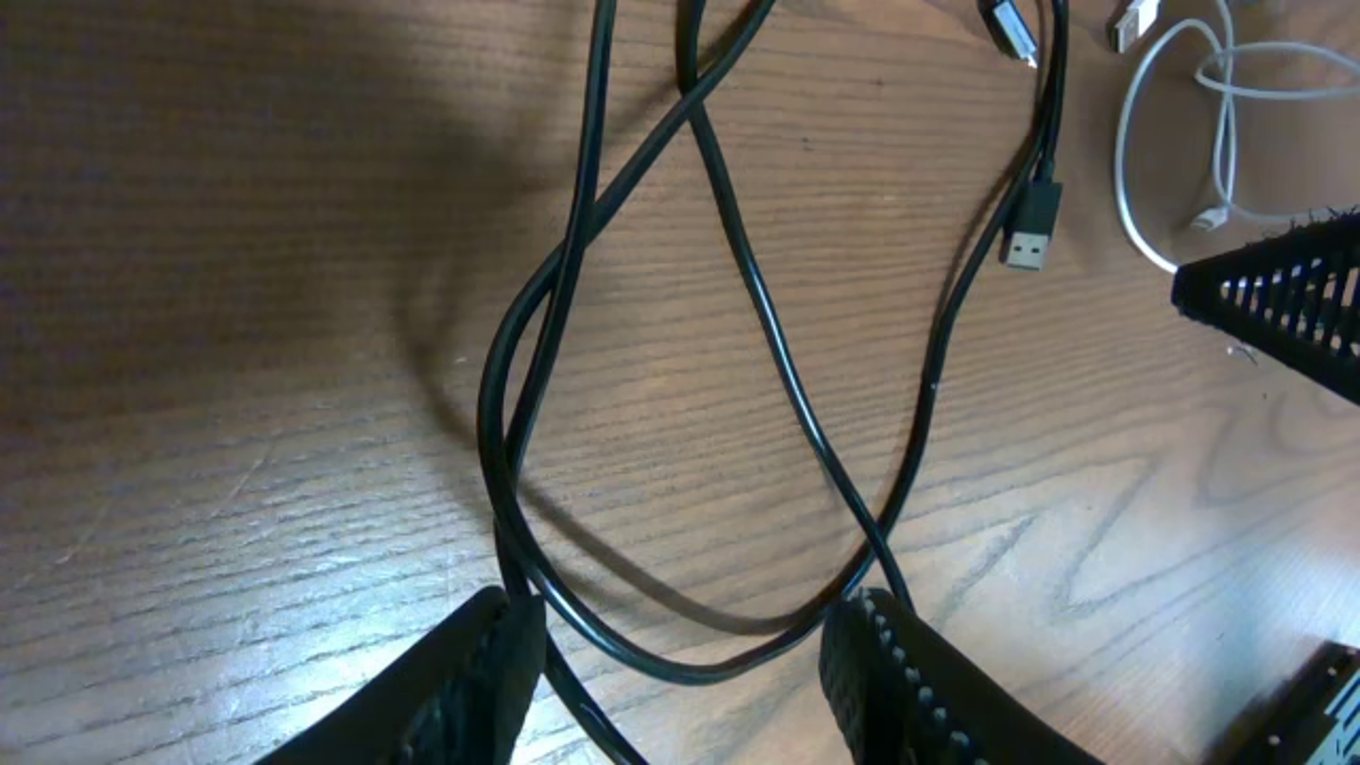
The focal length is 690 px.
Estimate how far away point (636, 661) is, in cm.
17.4
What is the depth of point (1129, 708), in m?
0.335
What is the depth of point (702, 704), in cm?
19.2
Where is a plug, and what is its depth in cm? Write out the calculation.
Location: (1031, 224)
Edges: (1017, 269), (1045, 181)
Size in the image = √((1045 − 1017)² + (269 − 181)²) = 92 px
True size ≈ 3.4 cm
Distance from the camera = focal length × true size / size in the image = 690 × 3.4 / 92 = 25.5 cm
